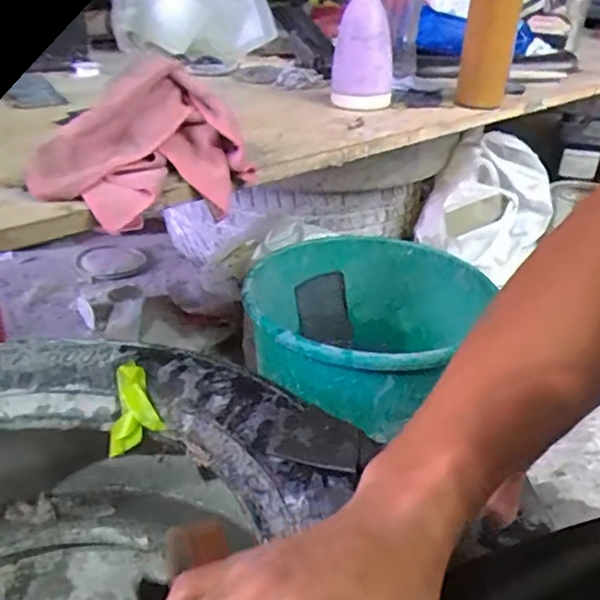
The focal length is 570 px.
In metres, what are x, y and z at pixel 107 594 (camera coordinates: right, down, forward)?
(-0.196, 0.298, 0.580)

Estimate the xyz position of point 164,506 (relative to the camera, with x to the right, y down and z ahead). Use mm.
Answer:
(-156, 238, 659)

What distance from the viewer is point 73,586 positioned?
1.926ft

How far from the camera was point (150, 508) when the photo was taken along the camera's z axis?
2.153ft

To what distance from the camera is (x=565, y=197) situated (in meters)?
1.159

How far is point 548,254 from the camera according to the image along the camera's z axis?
340mm

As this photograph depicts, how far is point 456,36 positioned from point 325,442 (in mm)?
878

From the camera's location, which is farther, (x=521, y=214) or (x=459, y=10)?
(x=459, y=10)

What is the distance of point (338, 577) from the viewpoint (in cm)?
23.6

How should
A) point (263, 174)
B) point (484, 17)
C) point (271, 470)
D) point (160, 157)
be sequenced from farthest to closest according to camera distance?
point (484, 17) → point (263, 174) → point (160, 157) → point (271, 470)

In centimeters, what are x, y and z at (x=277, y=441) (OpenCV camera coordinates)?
(-1.8, 11.2, 45.2)

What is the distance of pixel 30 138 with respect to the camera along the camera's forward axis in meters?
0.632

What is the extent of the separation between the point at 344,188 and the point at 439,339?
0.416m

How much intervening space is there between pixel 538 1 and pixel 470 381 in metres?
1.220

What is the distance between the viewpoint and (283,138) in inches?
26.12

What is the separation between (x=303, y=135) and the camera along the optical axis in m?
0.674

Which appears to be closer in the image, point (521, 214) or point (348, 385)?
point (348, 385)

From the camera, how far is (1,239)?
0.441 metres

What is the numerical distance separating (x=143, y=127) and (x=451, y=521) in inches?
17.05

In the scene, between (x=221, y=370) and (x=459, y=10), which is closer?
(x=221, y=370)

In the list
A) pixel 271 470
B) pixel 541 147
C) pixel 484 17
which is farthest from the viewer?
pixel 541 147

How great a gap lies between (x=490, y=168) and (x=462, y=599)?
0.905 m
